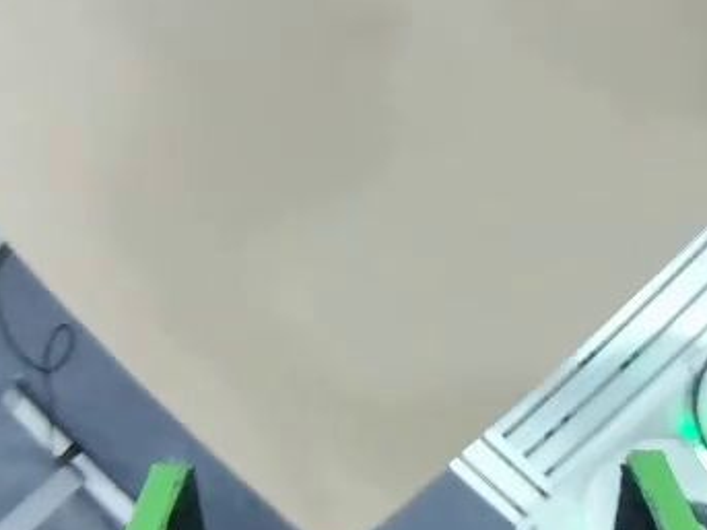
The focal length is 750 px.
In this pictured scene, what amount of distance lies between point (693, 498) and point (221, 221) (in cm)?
44.7

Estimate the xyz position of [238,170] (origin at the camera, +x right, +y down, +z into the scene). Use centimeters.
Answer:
(-8.6, -7.0, 55.2)

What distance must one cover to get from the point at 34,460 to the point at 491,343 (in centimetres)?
153.7

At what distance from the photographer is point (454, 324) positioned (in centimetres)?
54.5

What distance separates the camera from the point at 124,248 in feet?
1.902

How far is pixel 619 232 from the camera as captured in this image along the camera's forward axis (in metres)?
0.511

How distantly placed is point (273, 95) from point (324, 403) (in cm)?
23.6

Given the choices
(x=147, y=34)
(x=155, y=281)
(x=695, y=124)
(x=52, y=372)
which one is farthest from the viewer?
(x=52, y=372)

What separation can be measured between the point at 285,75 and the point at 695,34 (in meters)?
0.297

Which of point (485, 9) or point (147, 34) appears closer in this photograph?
point (485, 9)

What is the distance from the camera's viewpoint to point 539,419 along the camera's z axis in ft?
2.281

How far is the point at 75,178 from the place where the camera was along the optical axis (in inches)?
22.69

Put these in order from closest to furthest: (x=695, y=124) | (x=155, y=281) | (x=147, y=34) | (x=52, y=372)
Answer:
(x=695, y=124)
(x=147, y=34)
(x=155, y=281)
(x=52, y=372)

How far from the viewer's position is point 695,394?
0.641m

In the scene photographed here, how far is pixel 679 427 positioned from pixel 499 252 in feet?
0.983

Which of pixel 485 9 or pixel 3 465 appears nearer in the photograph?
pixel 485 9

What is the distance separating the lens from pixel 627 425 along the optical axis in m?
0.679

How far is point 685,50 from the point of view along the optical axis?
1.570 feet

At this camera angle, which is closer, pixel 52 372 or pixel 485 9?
pixel 485 9

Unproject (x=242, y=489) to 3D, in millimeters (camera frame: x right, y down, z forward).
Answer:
(-256, 505, 1628)

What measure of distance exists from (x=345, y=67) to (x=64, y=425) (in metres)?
1.437

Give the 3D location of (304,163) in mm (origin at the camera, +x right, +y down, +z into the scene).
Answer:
(-36, -73, 542)

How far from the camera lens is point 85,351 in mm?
1624
